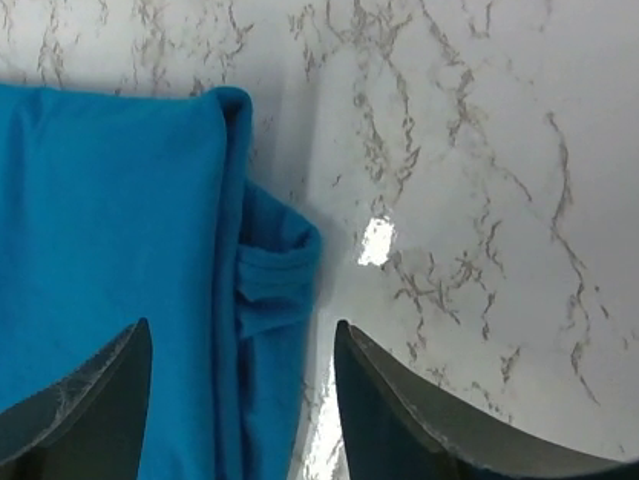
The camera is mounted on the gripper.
Q1. how far in front of the tool tip is the blue fabric at x=14, y=224, along the approach
Tell me briefly.
A1. I'd say 7.3 cm.

Q2. With respect to the gripper, is the blue fabric at x=14, y=224 located on the left or on the right? Tell me briefly.
A2. Easy: left.

